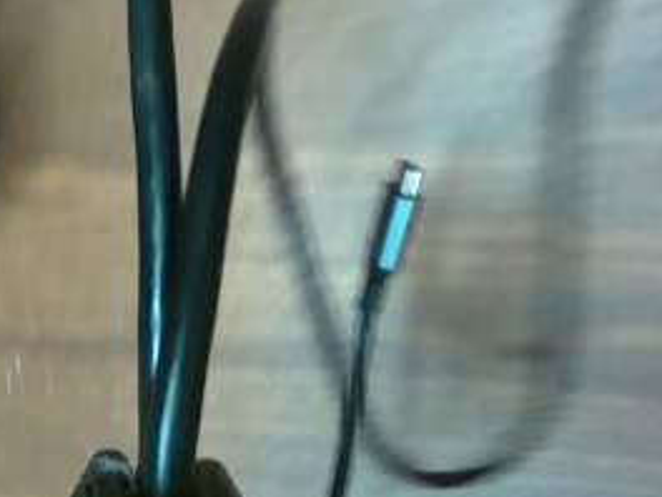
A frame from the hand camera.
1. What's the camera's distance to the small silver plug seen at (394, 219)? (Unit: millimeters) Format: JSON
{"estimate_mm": 306}
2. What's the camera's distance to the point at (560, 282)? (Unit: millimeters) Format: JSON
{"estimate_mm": 298}
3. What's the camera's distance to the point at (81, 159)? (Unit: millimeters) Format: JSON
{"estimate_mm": 326}
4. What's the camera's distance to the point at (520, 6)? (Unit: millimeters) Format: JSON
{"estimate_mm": 292}
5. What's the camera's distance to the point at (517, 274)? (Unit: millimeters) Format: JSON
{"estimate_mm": 301}
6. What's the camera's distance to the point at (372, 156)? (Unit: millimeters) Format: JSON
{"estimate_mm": 305}
